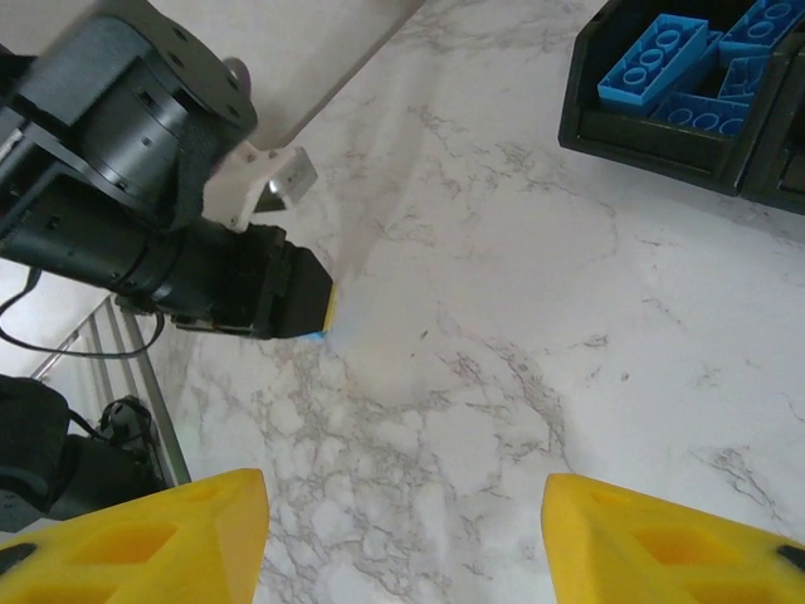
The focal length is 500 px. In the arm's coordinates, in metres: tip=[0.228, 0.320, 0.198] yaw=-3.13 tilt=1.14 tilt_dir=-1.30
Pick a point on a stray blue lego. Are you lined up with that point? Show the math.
Stray blue lego: at (683, 110)
Spot straight below the gripper: (602, 601)
Gap right in the picture: about 0.112 m
Gap up in the picture: about 0.251 m
Picture right, in the arm's axes = (cos(yaw), sin(yaw)) = (cos(-3.13), sin(-3.13)) = (-1.000, -0.012)
Picture up, in the arm's axes = (-sin(yaw), cos(yaw)) = (0.012, -1.000)
Move = gap right * picture right + gap up * picture up = 0.112 * (-1.000, -0.012) + 0.251 * (0.012, -1.000) = (-0.109, -0.252) m
Target = tip + move = (0.228, 0.320) + (-0.109, -0.252) = (0.119, 0.068) m
Distance to move = sqrt((-0.109)^2 + (-0.252)^2) = 0.275 m
Lined up (within 0.02 m)? 0.275 >= 0.02, so no
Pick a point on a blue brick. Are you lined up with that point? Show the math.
Blue brick: at (672, 44)
Spot straight below the gripper: (602, 601)
Gap right in the picture: about 0.118 m
Gap up in the picture: about 0.284 m
Picture right, in the arm's axes = (cos(yaw), sin(yaw)) = (cos(-3.13), sin(-3.13)) = (-1.000, -0.012)
Picture up, in the arm's axes = (-sin(yaw), cos(yaw)) = (0.012, -1.000)
Move = gap right * picture right + gap up * picture up = 0.118 * (-1.000, -0.012) + 0.284 * (0.012, -1.000) = (-0.115, -0.285) m
Target = tip + move = (0.228, 0.320) + (-0.115, -0.285) = (0.113, 0.035) m
Distance to move = sqrt((-0.115)^2 + (-0.285)^2) = 0.307 m
Lined up (within 0.02 m)? 0.307 >= 0.02, so no
